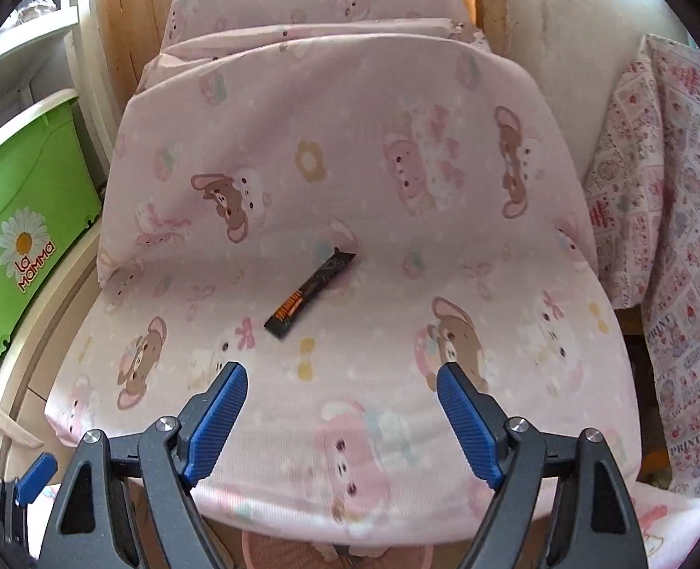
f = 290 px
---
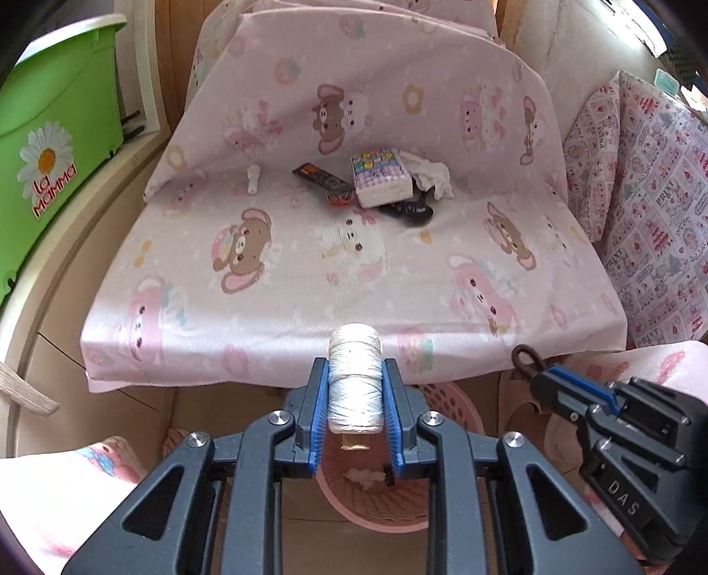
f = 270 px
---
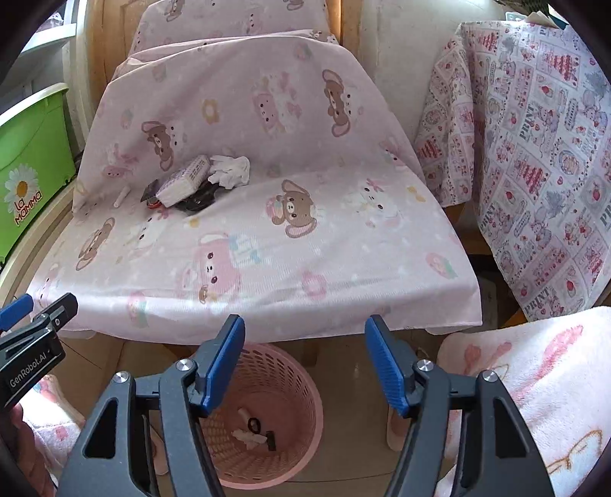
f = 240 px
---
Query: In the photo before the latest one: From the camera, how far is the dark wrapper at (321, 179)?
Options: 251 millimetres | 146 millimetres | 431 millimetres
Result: 251 millimetres
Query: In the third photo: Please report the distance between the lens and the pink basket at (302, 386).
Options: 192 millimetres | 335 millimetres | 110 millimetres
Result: 335 millimetres
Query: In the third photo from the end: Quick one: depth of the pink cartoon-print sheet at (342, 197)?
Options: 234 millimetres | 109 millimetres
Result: 234 millimetres
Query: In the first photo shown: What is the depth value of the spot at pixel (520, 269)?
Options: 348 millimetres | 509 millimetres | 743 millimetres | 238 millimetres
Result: 238 millimetres
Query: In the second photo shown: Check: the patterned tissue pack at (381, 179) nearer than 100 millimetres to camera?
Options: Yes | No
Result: No
